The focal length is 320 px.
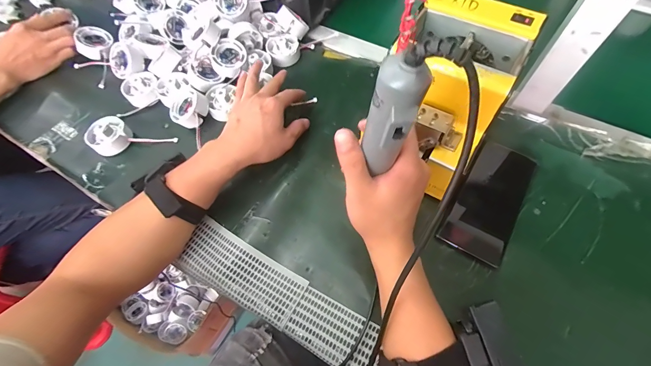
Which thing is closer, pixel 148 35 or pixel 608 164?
pixel 608 164

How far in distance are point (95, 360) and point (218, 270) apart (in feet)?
3.31

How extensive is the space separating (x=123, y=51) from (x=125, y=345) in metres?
1.01

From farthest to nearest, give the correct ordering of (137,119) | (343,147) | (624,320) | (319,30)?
(319,30) → (137,119) → (624,320) → (343,147)

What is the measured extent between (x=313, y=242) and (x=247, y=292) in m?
0.09

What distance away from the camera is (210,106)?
47.5 centimetres

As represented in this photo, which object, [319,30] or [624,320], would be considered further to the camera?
[319,30]

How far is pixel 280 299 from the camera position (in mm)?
355

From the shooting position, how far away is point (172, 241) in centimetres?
36.8

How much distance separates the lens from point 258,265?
0.38 metres

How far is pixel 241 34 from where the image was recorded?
0.51 m

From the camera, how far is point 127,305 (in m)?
0.90

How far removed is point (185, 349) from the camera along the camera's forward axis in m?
0.79

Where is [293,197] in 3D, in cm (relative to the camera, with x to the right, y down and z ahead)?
(-4.2, 1.9, 40.7)

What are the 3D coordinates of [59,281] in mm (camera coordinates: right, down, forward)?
(-265, 99, 317)

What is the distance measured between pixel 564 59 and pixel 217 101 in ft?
1.49

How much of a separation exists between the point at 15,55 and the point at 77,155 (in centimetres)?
21.5

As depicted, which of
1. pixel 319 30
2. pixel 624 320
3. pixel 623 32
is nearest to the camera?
pixel 624 320

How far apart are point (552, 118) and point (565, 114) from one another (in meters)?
0.03

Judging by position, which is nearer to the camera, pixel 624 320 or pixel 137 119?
pixel 624 320

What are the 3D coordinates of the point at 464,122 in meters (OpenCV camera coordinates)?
(0.151, -0.066, 0.346)

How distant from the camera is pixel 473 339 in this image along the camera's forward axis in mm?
257

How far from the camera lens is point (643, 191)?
390mm
